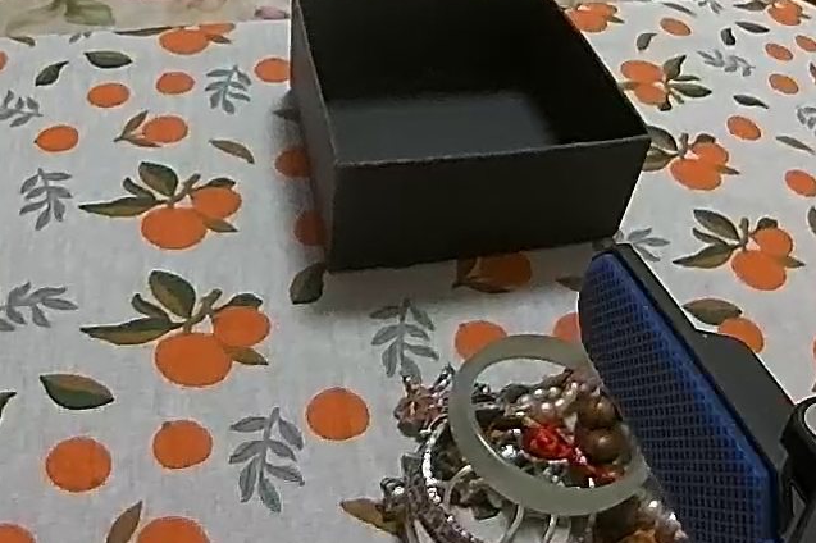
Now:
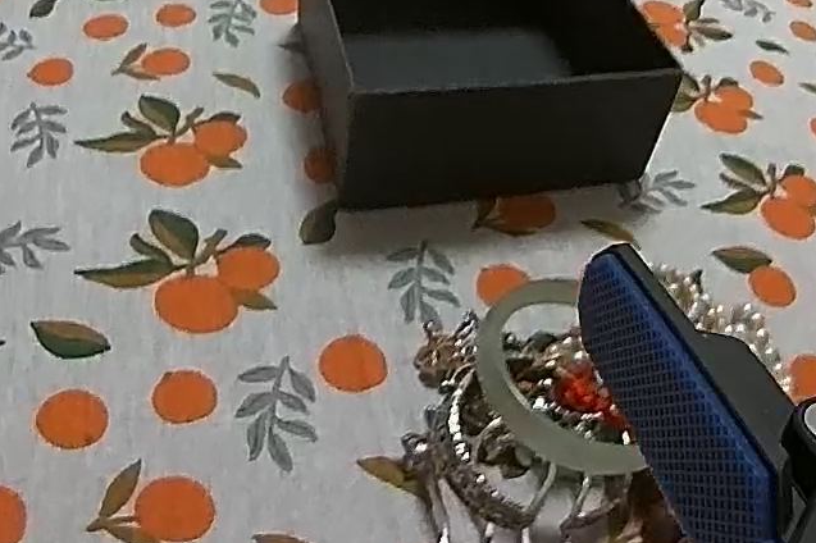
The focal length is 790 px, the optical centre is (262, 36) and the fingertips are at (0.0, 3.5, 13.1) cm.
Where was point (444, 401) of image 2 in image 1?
[419, 449]
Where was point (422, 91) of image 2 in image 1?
[402, 162]
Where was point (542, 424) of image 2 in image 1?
[510, 471]
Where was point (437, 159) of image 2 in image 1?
[418, 224]
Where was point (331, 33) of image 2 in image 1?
[318, 106]
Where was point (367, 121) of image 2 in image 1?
[350, 190]
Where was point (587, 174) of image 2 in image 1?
[562, 234]
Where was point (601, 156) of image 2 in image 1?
[576, 218]
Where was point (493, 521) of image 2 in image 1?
out of view
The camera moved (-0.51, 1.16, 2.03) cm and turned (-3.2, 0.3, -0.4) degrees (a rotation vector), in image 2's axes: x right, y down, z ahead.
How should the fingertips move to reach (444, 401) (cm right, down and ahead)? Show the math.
In image 1: (419, 449)
Lens distortion: noticeable, but triangulation still works here
With the camera's turn undone = (419, 449) rotated by (3.2, -0.3, 0.4) degrees = (408, 395)
Shift in x = 408 - 444 = -36 px
Pixels from centre = 408 - 262 = 146 px
Depth = (focal length × move right - pixels from centre × move ahead) / shift = (790 × (-0.51) - 146 × 2.03) / (-36) = (-402.9 - 296.38) / (-36) = -699.28 / (-36) = 19.4 cm
Right of the camera ≈ 4.9 cm
Down from the camera ≈ 9.9 cm
Offset = (right, down, depth) - fingertips = (4.9, 9.9, 19.4) - (0.0, 3.5, 13.1) = (4.9, 6.4, 6.3) cm
Would closing now pinch that exact spot? no
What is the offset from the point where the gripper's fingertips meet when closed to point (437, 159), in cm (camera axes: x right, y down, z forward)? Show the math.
In image 1: (418, 224)
Lens distortion: small
With the camera's turn undone = (418, 224) rotated by (3.2, -0.3, 0.4) degrees = (411, 179)
Shift in x = 411 - 437 = -26 px
Pixels from centre = 411 - 262 = 149 px
Depth = (focal length × move right - pixels from centre × move ahead) / shift = (790 × (-0.51) - 149 × 2.03) / (-26) = (-402.9 - 302.47) / (-26) = -705.37 / (-26) = 27.1 cm
Right of the camera = (x - centre x) × depth / focal length = (437 - 262) × 27.1 / 790 = 6.0 cm
Down from the camera = (y - centre y) × depth / focal length = (159 - 36) × 27.1 / 790 = 4.2 cm
Offset = (right, down, depth) - fingertips = (6.0, 4.2, 27.1) - (0.0, 3.5, 13.1) = (6.0, 0.7, 14.0) cm
Would closing now pinch that exact spot? no
